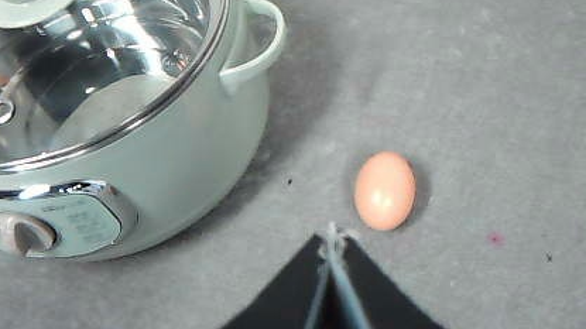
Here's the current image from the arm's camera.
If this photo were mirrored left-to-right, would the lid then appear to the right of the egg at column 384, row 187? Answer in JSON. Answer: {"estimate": "yes"}
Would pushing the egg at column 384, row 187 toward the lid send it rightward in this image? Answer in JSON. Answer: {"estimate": "no"}
